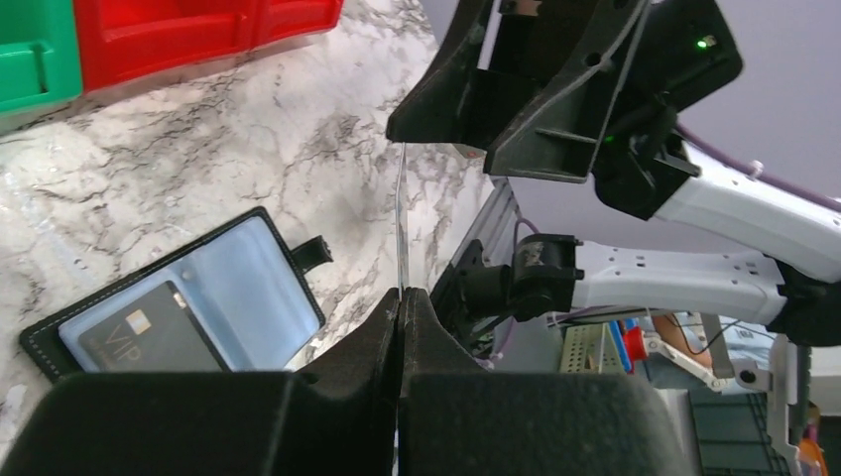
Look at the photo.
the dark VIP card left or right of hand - Left
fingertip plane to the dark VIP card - 1.0 in
